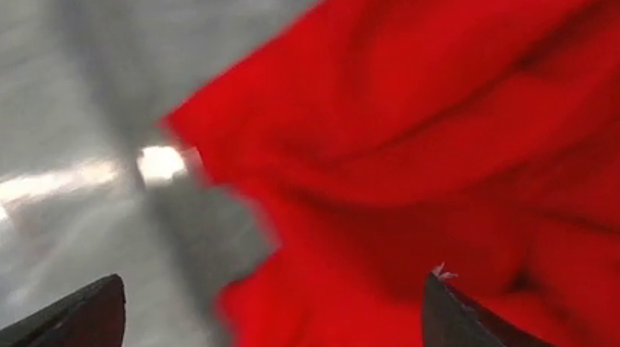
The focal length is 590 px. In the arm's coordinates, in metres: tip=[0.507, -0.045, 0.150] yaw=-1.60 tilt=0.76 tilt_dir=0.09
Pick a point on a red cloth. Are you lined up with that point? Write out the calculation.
Red cloth: at (515, 103)
Spot straight below the gripper: (296, 251)
Error right in the picture ~ 0.073 m
Error up in the picture ~ 0.051 m
Picture right, in the arm's axes = (cos(yaw), sin(yaw)) = (cos(-1.60), sin(-1.60)) = (-0.029, -1.000)
Picture up, in the arm's axes = (-sin(yaw), cos(yaw)) = (1.000, -0.029)
Move = error right * picture right + error up * picture up = 0.073 * (-0.029, -1.000) + 0.051 * (1.000, -0.029) = (0.049, -0.074) m
Target = tip + move = (0.507, -0.045) + (0.049, -0.074) = (0.556, -0.119) m
Distance to move = sqrt(0.049**2 + (-0.074)**2) = 0.089 m
Lined up (within 0.02 m)? 0.089 >= 0.02, so no
